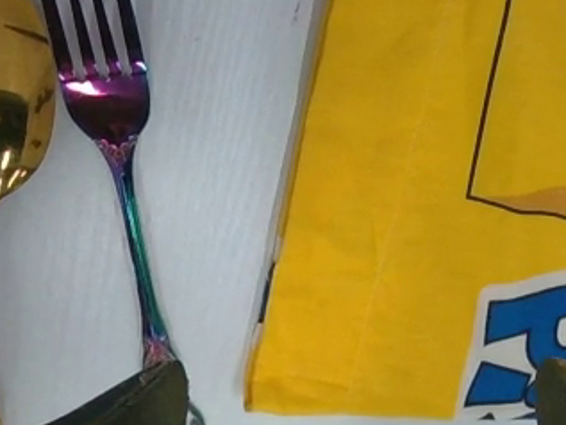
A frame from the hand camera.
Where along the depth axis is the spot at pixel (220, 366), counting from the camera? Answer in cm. The depth is 28.0 cm.
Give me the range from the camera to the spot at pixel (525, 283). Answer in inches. 11.6 in.
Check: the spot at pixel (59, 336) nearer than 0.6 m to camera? yes
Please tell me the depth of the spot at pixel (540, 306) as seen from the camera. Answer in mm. 300 mm or so.
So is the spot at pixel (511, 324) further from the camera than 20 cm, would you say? yes
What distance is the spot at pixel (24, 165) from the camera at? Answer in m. Maybe 0.223 m.
